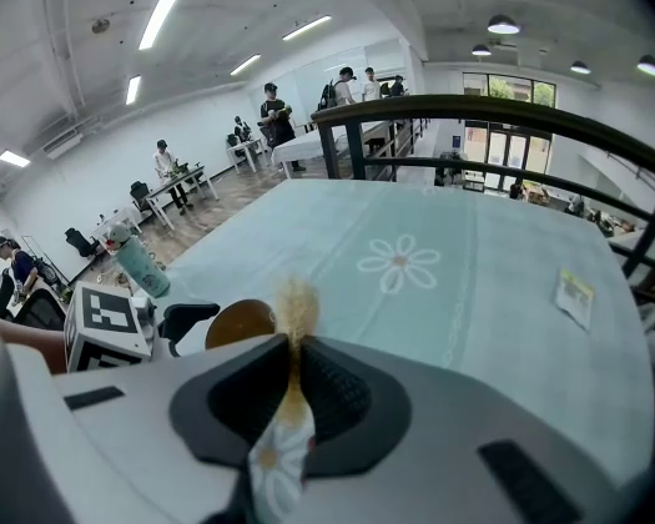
Judging by eye, point (197, 111) is 3.5 m from the camera.
Relative to the camera, point (285, 126) is deeper than the sponge at (291, 325) by 2.5 m.
Going straight from the sponge at (291, 325) to point (157, 110) covers 6.3 m.
